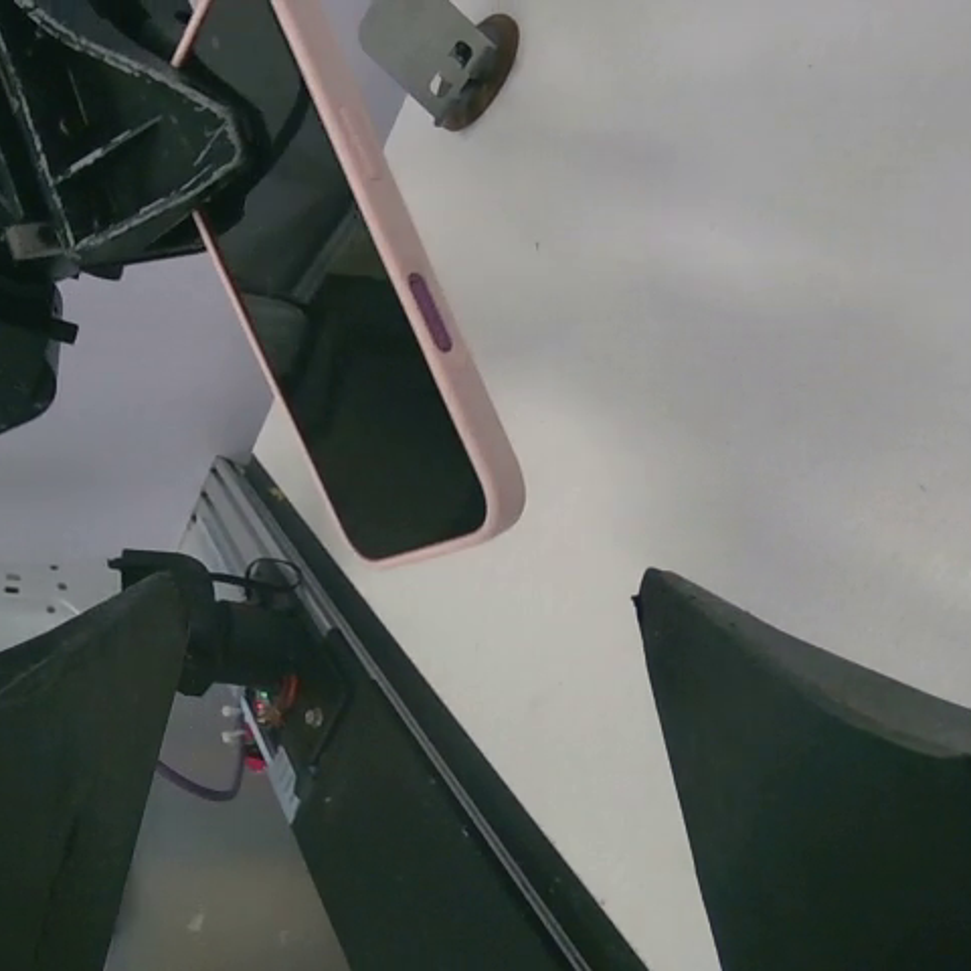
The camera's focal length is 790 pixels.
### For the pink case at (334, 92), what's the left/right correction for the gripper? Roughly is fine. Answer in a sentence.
My estimate is 2 centimetres left.

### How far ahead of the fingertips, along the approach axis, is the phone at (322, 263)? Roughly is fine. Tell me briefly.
About 8 centimetres along the axis.

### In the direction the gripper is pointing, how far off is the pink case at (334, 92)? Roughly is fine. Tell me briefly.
Still 9 centimetres.

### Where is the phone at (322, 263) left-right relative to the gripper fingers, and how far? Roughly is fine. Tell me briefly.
Should be 2 centimetres left.

